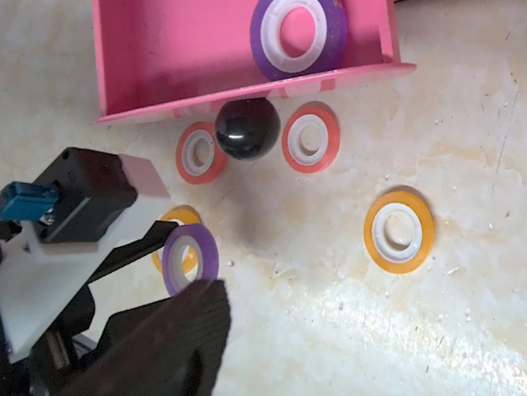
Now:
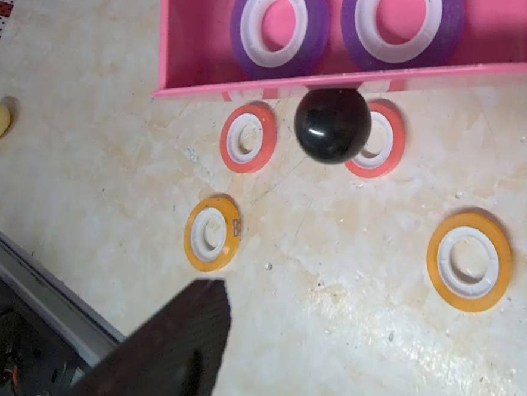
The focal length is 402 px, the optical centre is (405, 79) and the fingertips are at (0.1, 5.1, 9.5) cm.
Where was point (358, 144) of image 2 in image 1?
[270, 141]
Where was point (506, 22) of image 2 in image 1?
[375, 32]
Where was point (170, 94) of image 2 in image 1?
[109, 119]
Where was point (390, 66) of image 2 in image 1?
[290, 75]
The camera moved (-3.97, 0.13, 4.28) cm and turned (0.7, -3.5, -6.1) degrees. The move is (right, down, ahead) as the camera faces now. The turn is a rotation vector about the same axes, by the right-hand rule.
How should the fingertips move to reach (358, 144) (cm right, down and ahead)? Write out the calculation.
In image 1: (270, 141)
Lens distortion: small
Without the rotation = (270, 141) rotated by (-0.7, 3.5, 6.1) degrees = (291, 132)
Parallax in x = 291 − 358 = -67 px
Pixels from centre = 291 − 405 = -114 px
Depth = (focal length × move right − pixels from centre × move ahead) / parallax = (402 × (-3.97) − (-114) × 4.28) / (-67) = (-1595.94 − (-487.92)) / (-67) = -1108.02 / (-67) = 16.5 cm
Right of the camera ≈ -1.9 cm
Down from the camera ≈ 2.5 cm
From the fingertips = (right, down, depth) − fingertips = (-1.9, 2.5, 16.5) − (0.1, 5.1, 9.5) = (-2.0, -2.6, 7.0) cm
Between the fingers? no
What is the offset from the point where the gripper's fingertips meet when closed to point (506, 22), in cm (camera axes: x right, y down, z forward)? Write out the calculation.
In image 1: (375, 32)
Lens distortion: small
Without the rotation = (375, 32) rotated by (-0.7, 3.5, 6.1) degrees = (404, 35)
Parallax in x = 404 − 506 = -102 px
Pixels from centre = 404 − 405 = -1 px
Depth = (focal length × move right − pixels from centre × move ahead) / parallax = (402 × (-3.97) − (-1) × 4.28) / (-102) = (-1595.94 − (-4.28)) / (-102) = -1591.66 / (-102) = 15.6 cm
Right of the camera = (x − centre x) × depth / focal length = (506 − 405) × 15.6 / 402 = 3.9 cm
Down from the camera = (y − centre y) × depth / focal length = (22 − 79) × 15.6 / 402 = -2.2 cm
From the fingertips = (right, down, depth) − fingertips = (3.9, -2.2, 15.6) − (0.1, 5.1, 9.5) = (3.8, -7.3, 6.1) cm
Between the fingers? no
